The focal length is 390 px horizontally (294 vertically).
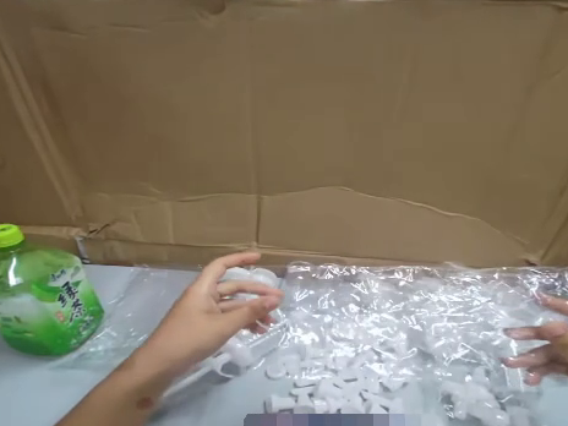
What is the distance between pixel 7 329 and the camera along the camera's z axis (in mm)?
392

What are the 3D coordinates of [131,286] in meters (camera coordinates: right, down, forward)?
(-0.222, 0.144, 0.549)

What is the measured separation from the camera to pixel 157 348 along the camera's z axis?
26.0cm

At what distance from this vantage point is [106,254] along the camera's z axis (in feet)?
2.030

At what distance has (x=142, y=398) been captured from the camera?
253 mm

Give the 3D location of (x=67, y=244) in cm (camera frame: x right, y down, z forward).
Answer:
(-35.0, 7.2, 62.2)

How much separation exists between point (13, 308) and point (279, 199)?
35.4 centimetres

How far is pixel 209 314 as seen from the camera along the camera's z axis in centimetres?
28.3

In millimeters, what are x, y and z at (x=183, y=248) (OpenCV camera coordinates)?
(-160, 78, 605)

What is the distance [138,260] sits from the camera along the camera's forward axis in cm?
61.8

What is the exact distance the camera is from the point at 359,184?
536 mm

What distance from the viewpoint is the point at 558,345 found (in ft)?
0.889

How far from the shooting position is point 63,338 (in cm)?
41.1
